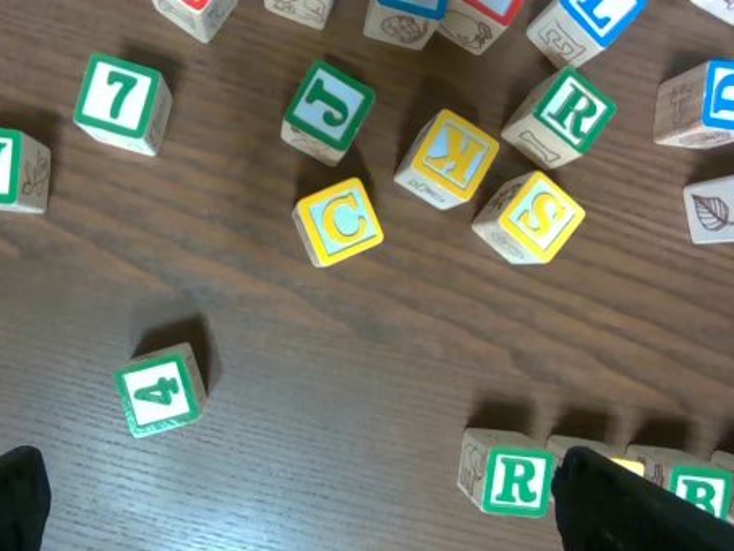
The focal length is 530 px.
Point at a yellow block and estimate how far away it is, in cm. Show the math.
Position in the image: (337, 224)
Edge pixels: (302, 238), (372, 207)
Size in the image = √((372 - 302)² + (238 - 207)²) = 77 px
Real size ≈ 3.2 cm
Distance = focal length × real size / size in the image = 530 × 3.2 / 77 = 22.0 cm
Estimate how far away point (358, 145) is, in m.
0.25
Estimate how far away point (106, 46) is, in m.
0.24
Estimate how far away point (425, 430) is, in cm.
25.9
